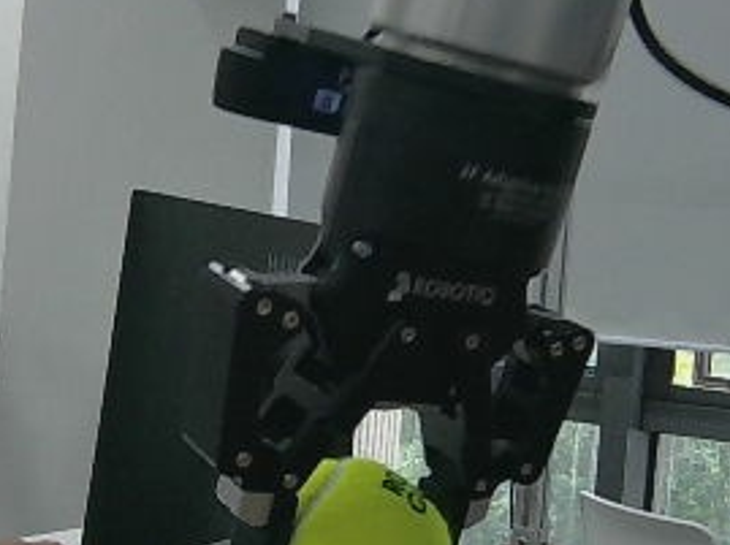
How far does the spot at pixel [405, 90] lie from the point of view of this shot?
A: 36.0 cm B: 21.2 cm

A

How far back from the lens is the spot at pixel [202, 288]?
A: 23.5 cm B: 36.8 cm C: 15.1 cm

B

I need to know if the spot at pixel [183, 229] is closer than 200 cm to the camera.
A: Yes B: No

A

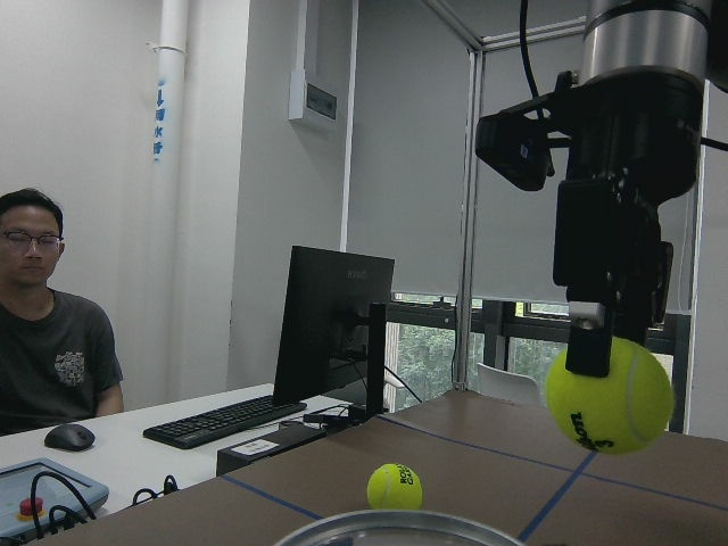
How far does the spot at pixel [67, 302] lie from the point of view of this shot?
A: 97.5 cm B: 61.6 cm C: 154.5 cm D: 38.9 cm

C

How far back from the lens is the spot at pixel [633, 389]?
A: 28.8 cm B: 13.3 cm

A

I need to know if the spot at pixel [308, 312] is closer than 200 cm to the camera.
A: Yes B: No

A

